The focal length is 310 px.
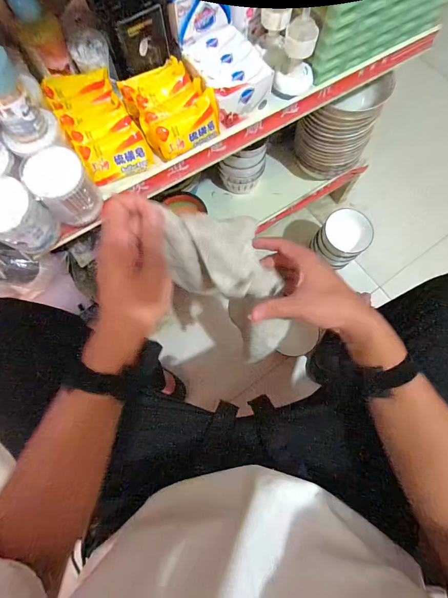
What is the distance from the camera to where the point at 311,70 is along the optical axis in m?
0.493

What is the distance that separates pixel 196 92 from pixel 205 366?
665mm

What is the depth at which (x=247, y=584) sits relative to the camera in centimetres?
23.7

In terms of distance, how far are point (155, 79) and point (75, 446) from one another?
0.495m

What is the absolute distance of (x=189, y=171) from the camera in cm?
49.0

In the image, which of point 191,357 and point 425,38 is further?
point 191,357

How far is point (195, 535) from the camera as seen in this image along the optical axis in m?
0.272

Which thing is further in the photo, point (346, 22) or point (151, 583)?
point (346, 22)

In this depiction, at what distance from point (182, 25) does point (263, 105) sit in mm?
156

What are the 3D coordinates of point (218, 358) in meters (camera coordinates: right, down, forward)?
(-0.016, 0.173, 0.893)

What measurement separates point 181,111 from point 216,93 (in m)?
0.057

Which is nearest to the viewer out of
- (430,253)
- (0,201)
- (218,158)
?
(0,201)

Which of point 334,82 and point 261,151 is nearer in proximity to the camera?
point 334,82

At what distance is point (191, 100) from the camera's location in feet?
1.449

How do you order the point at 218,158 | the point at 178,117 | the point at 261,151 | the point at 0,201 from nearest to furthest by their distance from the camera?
the point at 0,201, the point at 178,117, the point at 218,158, the point at 261,151

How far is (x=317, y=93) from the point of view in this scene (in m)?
0.523

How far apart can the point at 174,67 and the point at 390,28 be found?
0.368 m

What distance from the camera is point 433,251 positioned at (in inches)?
63.36

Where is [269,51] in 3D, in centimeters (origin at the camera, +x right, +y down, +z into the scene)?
(7.5, -41.0, 50.5)

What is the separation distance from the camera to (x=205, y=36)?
468 millimetres

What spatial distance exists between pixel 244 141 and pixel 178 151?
0.122m

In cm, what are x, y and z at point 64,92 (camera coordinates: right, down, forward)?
(-24.2, -31.2, 46.2)

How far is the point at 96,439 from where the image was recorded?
312 millimetres
